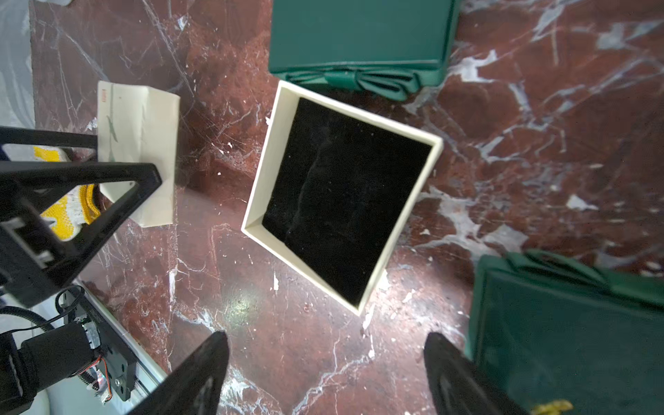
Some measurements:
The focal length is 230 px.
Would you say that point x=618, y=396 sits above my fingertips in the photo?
no
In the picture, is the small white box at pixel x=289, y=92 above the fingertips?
yes
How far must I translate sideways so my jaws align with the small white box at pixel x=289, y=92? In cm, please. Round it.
2 left
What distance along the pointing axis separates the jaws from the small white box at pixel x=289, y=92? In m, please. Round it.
0.07
